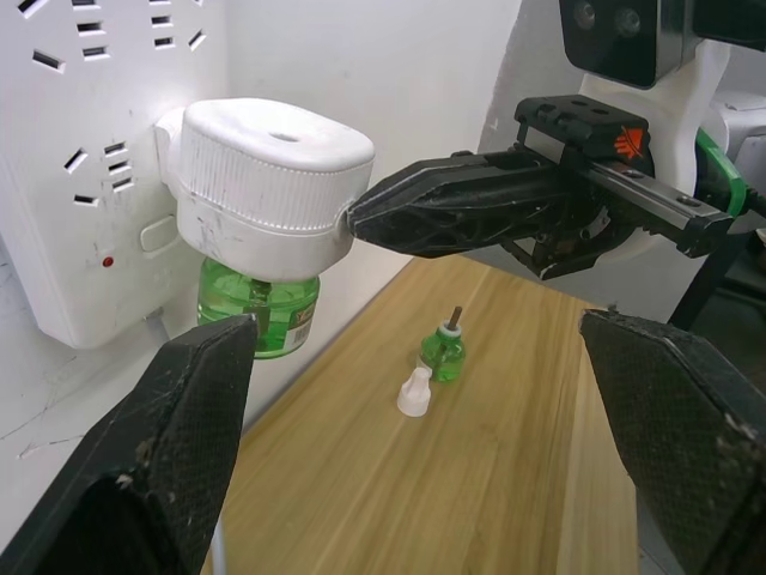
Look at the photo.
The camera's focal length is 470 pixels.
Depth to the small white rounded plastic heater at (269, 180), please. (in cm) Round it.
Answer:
12 centimeters
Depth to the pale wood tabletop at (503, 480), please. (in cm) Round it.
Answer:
36 centimeters
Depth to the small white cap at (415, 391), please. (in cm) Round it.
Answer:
39 centimeters
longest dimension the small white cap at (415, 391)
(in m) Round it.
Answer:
0.04 meters
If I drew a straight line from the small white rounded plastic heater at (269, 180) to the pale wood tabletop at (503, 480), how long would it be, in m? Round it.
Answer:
0.32 meters
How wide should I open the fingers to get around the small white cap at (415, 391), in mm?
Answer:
25 millimeters
